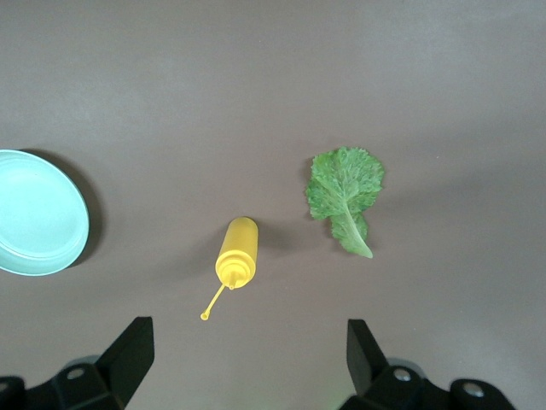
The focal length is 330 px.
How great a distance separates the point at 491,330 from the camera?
1.918ft

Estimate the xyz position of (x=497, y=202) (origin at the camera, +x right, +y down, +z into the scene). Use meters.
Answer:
(0.351, -0.006, 0.516)

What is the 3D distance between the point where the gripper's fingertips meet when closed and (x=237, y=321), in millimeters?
439

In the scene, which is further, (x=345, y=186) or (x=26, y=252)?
(x=26, y=252)

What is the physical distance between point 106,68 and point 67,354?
1.644ft

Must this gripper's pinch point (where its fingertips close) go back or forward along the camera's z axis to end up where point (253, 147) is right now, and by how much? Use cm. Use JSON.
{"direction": "forward", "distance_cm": 32.5}

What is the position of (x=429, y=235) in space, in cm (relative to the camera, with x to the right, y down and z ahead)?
(25.0, 4.7, 53.1)

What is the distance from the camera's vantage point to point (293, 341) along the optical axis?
58.9cm

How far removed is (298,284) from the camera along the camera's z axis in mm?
556

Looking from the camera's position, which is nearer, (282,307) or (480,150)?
(480,150)

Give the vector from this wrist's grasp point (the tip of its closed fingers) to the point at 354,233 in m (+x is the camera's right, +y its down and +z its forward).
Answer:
(0.129, -0.019, 0.329)

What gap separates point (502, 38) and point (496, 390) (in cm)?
51.6

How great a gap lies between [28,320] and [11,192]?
0.234m

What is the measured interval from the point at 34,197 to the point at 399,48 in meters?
0.581

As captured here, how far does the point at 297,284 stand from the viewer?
556 millimetres

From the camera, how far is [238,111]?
1.556 ft

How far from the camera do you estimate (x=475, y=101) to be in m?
0.472

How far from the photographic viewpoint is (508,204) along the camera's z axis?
51.7 centimetres

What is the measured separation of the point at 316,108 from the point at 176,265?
333 millimetres

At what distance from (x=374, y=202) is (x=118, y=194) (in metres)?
0.398

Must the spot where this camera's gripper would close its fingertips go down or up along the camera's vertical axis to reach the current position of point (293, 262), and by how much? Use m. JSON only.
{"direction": "down", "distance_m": 0.033}

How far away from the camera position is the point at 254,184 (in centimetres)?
50.5

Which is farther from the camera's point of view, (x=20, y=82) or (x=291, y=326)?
(x=291, y=326)

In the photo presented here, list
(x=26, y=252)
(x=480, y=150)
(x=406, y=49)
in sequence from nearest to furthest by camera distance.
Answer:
1. (x=406, y=49)
2. (x=480, y=150)
3. (x=26, y=252)

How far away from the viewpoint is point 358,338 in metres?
0.128

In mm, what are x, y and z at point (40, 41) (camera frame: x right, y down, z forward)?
(-321, -225, 447)

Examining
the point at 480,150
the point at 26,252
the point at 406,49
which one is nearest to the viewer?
the point at 406,49
